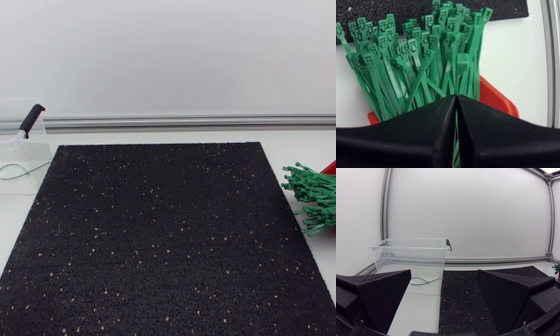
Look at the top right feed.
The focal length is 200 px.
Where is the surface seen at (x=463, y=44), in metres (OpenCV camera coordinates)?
(0.016, -0.040, 0.198)

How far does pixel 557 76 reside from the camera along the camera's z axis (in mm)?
441

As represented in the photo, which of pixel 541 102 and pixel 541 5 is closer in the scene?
pixel 541 5

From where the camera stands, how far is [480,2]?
30.1 centimetres

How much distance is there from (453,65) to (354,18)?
13.0cm

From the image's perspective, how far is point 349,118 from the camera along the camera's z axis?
0.773ft

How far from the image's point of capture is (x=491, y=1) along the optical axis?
1.025 ft

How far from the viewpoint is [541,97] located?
0.460 metres

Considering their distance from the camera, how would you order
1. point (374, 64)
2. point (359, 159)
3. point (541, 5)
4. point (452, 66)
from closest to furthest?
point (359, 159) < point (374, 64) < point (452, 66) < point (541, 5)

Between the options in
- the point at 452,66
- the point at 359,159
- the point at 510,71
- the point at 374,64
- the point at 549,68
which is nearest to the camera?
the point at 359,159

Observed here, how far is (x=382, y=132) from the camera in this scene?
0.048m

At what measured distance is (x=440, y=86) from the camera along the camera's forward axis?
202mm

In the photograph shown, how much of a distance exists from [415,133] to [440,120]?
1.8 centimetres

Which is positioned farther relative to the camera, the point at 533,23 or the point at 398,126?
the point at 533,23

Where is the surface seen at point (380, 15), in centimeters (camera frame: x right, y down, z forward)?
(-8.4, -8.1, 22.5)

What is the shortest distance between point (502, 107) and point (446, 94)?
6.7 centimetres

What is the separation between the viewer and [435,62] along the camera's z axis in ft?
0.623

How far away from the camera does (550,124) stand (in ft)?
1.630

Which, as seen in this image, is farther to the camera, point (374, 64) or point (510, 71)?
point (510, 71)

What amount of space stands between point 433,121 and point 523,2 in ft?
1.219

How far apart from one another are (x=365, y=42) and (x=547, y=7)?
41.9 centimetres

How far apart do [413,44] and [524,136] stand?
14.1 centimetres

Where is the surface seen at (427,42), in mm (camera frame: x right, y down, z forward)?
(-19, -38, 184)
